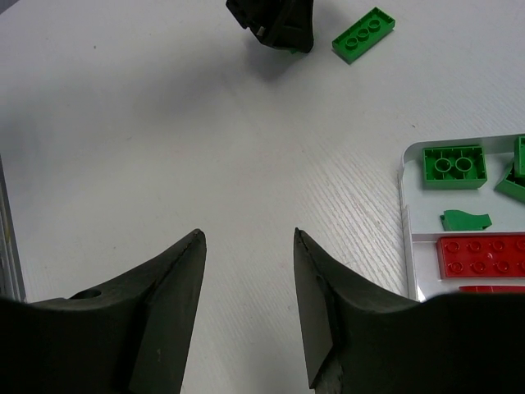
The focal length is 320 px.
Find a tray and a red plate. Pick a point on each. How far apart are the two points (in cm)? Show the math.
Tray: pixel (407, 222), depth ≈ 27.0 cm
Red plate: pixel (484, 256), depth ≈ 25.1 cm
Offset across the image ≈ 5.8 cm
Depth offset = 27.0 − 25.1 = 1.9 cm
Distance = √(offset across the image² + depth offset²) = √(5.8² + 1.9²) = 6.1 cm
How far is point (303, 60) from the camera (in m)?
0.382
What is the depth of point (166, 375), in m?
0.091
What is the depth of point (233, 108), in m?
0.390
